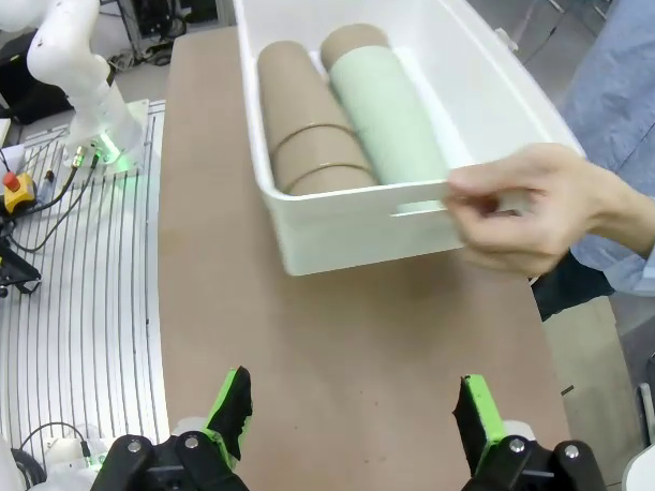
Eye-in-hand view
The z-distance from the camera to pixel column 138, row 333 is 65.8 cm.
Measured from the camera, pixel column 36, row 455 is 52.8 cm away.
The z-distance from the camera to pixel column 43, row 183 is 77.6 cm.
